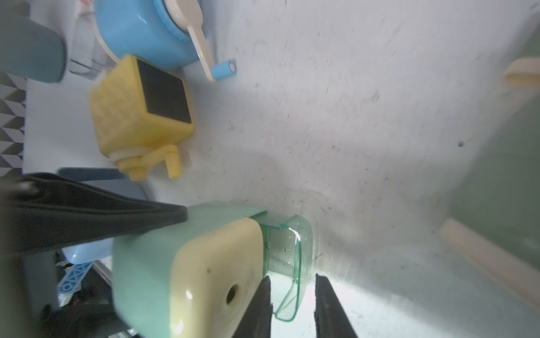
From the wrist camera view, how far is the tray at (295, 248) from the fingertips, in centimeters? Around 4.2 centimeters, I'd say.
